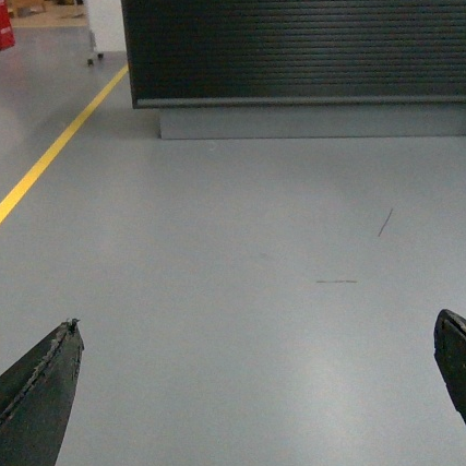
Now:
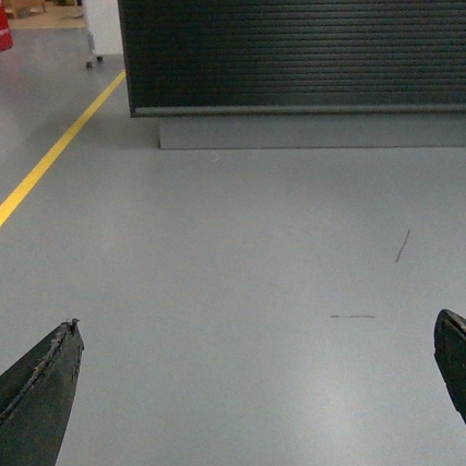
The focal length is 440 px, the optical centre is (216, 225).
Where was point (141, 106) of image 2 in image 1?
[143, 98]
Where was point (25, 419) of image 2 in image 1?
on the gripper
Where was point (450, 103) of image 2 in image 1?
[434, 94]
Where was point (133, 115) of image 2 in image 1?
[135, 106]
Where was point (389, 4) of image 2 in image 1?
[375, 1]
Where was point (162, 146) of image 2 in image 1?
[162, 137]
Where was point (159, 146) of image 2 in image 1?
[160, 137]
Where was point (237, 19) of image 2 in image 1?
[233, 15]
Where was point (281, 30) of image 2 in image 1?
[274, 25]
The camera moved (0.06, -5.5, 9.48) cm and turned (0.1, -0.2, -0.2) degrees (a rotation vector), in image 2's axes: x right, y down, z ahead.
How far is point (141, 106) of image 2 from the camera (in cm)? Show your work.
Match in image 1: (143, 98)
Lens distortion: small
With the camera's turn undone = (143, 98) rotated by (-0.1, 0.2, 0.2) degrees = (145, 99)
Parallax in y = 99 - 106 = -7 px, too small to triangulate
Depth by eye: about 160.4 cm
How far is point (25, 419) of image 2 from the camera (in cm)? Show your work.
Match in image 1: it moves with the camera, so can't triangulate
Depth by eye: about 7.5 cm
